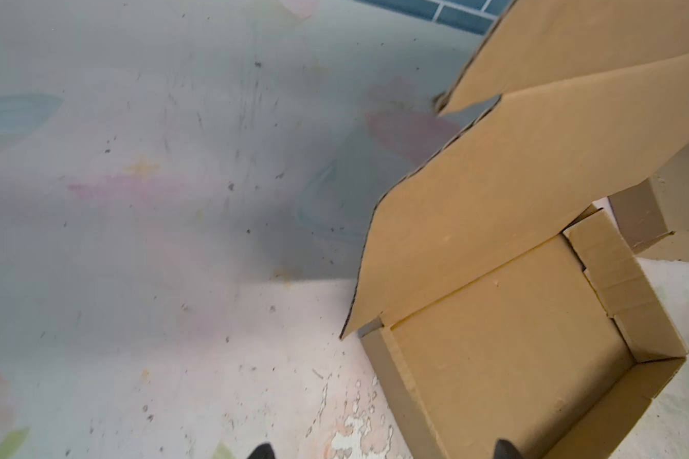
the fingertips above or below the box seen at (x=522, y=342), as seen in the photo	below
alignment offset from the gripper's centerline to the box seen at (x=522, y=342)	right: 143 mm, then down: 135 mm
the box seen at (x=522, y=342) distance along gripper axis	205 mm
